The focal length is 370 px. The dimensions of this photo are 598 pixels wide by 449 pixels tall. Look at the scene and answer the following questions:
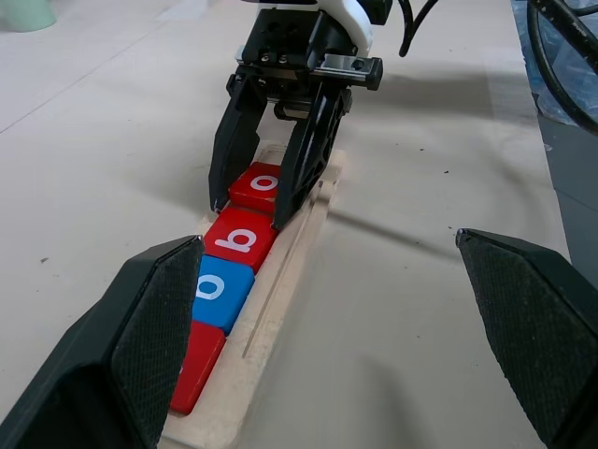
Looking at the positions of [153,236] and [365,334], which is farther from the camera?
[153,236]

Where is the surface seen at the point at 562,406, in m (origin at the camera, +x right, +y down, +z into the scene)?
(0.047, 0.032, 0.065)

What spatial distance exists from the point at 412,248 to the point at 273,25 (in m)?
0.136

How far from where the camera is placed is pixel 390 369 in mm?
141

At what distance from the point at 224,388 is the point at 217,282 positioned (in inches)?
1.77

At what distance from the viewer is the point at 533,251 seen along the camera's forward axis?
0.077 meters

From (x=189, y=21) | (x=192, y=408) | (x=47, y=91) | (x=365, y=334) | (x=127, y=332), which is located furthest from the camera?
(x=189, y=21)

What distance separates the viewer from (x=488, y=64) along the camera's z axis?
320 mm

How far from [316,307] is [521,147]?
0.592 feet

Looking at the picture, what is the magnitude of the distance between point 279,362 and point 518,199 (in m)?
0.159

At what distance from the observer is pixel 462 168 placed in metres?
0.224

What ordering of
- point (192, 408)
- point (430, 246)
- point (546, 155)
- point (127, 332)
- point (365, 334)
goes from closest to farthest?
point (127, 332)
point (192, 408)
point (365, 334)
point (430, 246)
point (546, 155)

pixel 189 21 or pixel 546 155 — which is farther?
pixel 189 21

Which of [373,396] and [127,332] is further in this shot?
[373,396]

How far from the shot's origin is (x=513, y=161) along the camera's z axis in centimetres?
22.7

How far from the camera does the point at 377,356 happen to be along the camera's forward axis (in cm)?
14.5

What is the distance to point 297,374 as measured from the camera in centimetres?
14.1

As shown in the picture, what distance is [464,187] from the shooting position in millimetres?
212

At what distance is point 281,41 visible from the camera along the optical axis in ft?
0.602

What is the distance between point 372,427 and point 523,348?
2.83 inches

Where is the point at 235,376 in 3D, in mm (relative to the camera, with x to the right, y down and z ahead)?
(-24, 57, 139)

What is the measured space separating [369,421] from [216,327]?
2.64 inches

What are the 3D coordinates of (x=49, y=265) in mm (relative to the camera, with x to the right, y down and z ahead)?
(-127, 20, 186)
